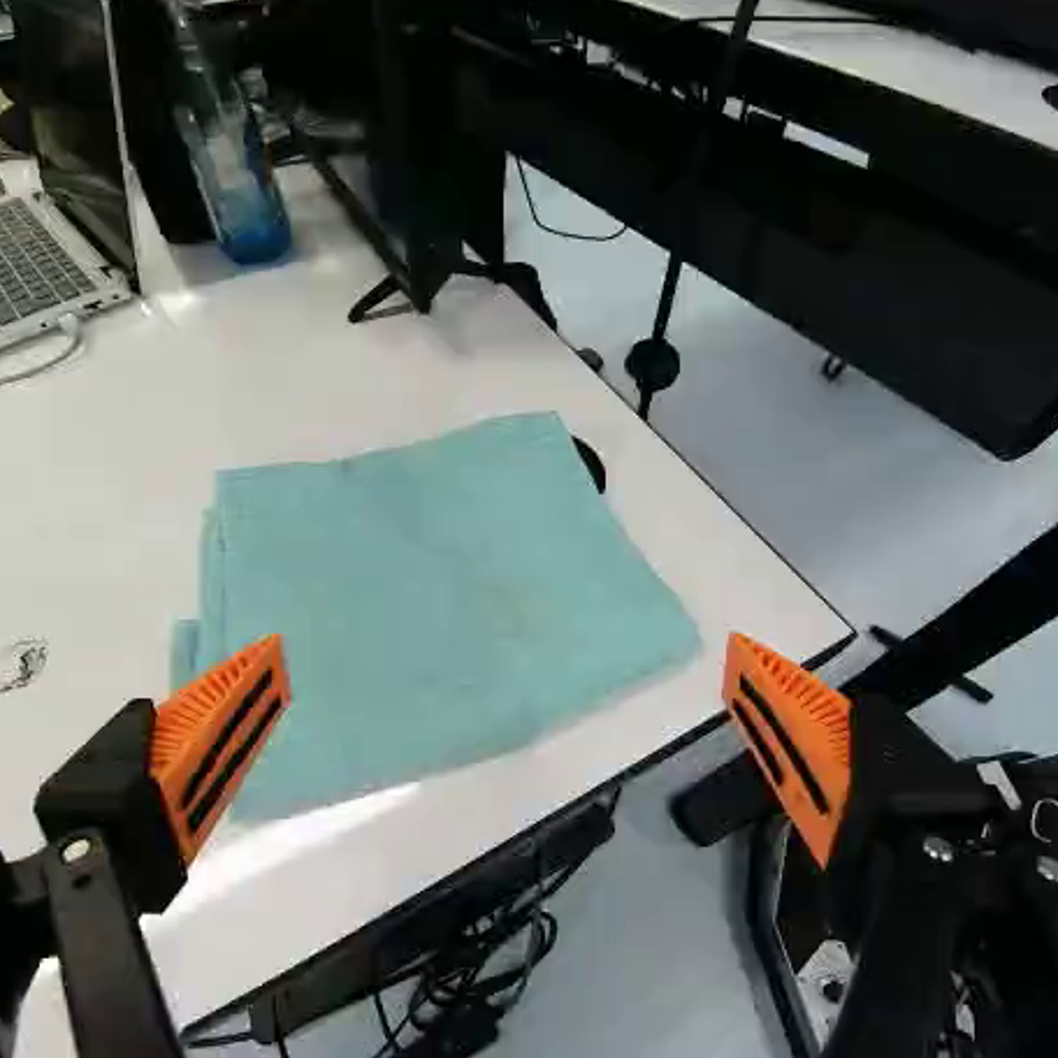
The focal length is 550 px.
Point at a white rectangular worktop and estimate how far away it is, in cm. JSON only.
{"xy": [12, 504], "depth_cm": 36.7}
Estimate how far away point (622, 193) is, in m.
0.538
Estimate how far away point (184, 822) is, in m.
0.125
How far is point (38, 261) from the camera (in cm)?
54.4
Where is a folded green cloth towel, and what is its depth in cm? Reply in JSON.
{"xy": [430, 597], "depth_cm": 31.5}
